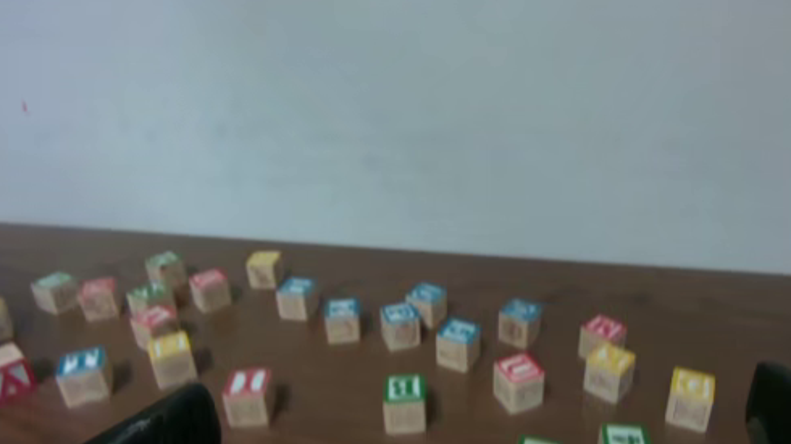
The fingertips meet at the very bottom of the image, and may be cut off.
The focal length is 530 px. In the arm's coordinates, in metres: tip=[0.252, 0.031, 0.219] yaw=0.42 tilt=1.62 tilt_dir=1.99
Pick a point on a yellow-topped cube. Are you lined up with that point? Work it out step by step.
Yellow-topped cube: at (693, 385)
Going straight down, the gripper lands: below the picture
Error right in the picture ≈ 0.170 m
Error up in the picture ≈ 0.250 m
Picture right, in the arm's axes = (cos(yaw), sin(yaw)) = (cos(0.42), sin(0.42)) = (0.913, 0.408)
Picture up, in the arm's axes = (-sin(yaw), cos(yaw)) = (-0.408, 0.913)
Move = error right · picture right + error up · picture up = 0.170 · (0.913, 0.408) + 0.250 · (-0.408, 0.913) = (0.053, 0.298) m
Goal = tip + move = (0.252, 0.031) + (0.053, 0.298) = (0.305, 0.329) m
Distance to move = √(0.053² + 0.298²) = 0.303 m
Lined up (within 0.02 m)? 0.303 ≥ 0.02, so no
